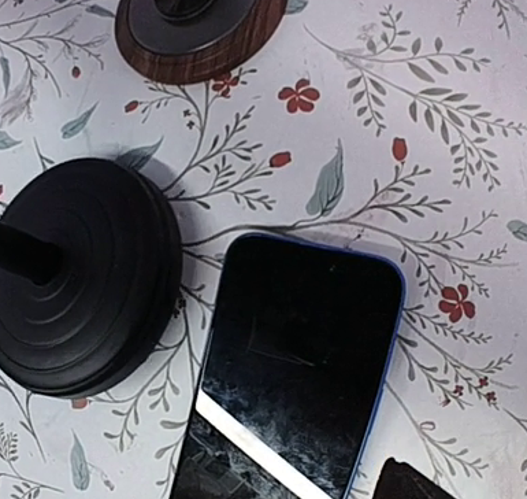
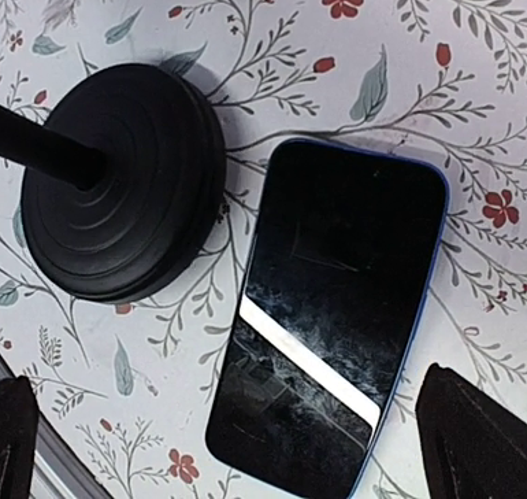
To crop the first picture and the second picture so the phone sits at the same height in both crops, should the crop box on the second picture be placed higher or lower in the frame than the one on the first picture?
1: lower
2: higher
2: higher
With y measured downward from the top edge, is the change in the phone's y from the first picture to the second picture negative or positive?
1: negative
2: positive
1: negative
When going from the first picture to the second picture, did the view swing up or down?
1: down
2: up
1: down
